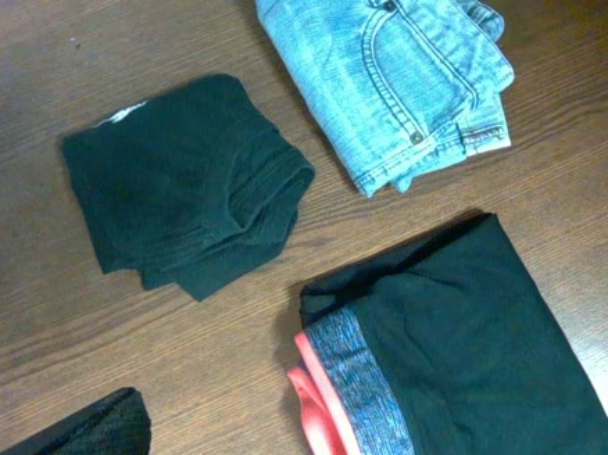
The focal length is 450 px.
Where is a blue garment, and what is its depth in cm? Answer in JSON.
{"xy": [400, 70], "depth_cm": 35.0}
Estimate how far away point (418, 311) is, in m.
0.333
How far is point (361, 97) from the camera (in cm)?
34.4
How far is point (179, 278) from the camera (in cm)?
34.1
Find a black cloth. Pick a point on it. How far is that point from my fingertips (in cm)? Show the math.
Where the fingertips would meet: at (360, 413), depth: about 9.5 cm
Black cloth: at (190, 175), depth: about 33.6 cm
Ahead = object depth - fingertip depth = 33.6 - 9.5 = 24.1 cm
Right of the fingertips: about -12.7 cm
Down from the fingertips: about -8.9 cm
Straight-line distance = sqrt(ahead^2 + right^2 + down^2) = sqrt(24.1^2 + (-12.7)^2 + (-8.9)^2) = 28.7 cm
